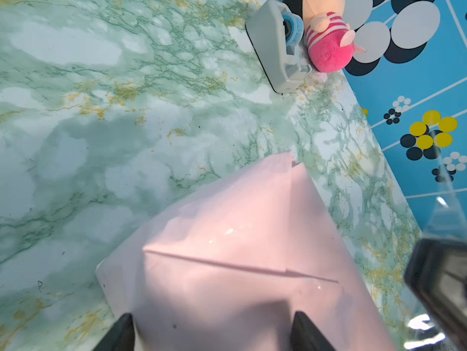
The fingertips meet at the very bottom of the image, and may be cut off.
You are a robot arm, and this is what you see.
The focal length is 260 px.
In the picture from the camera on the wrist, what's the up/down difference between the paper located at (245, 262) and the gripper's direction line?
A) up by 2.3 cm
B) down by 2.3 cm
Answer:
A
find the forward offset of the paper located at (245, 262) from the fingertips along the gripper's axis
Answer:
0.7 cm
To grab the paper located at (245, 262), do I steer left or right?
A) right
B) left
Answer:
A
